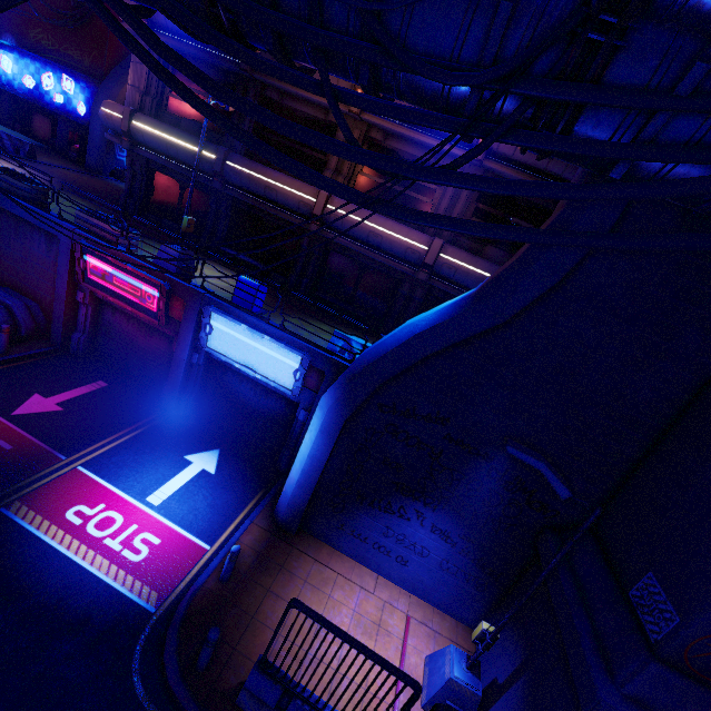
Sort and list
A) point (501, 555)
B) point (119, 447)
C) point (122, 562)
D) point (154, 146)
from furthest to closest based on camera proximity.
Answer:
1. point (154, 146)
2. point (119, 447)
3. point (501, 555)
4. point (122, 562)

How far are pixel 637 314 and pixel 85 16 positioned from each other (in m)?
36.4

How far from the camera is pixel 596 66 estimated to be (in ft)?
12.6

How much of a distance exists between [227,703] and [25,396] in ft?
34.8

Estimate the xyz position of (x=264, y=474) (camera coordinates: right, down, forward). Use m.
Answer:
(-3.11, 4.06, 12.15)

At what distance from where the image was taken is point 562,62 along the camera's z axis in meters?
3.91

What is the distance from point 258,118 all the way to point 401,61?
6.15ft

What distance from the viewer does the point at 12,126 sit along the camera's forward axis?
1114 inches

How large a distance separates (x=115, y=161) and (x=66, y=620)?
30.2 meters

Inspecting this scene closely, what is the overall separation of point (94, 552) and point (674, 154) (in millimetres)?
12260

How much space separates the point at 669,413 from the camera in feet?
23.5

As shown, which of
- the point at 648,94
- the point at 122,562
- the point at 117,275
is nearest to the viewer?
the point at 648,94

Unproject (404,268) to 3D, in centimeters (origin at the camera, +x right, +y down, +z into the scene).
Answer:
(204, -361, 1480)

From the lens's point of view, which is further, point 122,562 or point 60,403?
point 60,403

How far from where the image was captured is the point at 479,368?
797 centimetres

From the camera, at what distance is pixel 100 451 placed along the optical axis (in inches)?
413

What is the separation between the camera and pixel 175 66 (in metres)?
4.73

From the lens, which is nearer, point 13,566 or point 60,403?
point 13,566

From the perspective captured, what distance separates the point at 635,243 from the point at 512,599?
8.73m

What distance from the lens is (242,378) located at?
503 inches

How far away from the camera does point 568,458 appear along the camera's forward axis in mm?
7920

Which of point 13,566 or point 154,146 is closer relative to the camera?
point 13,566

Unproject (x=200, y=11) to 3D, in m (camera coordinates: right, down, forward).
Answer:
(-2.34, -5.21, 5.39)
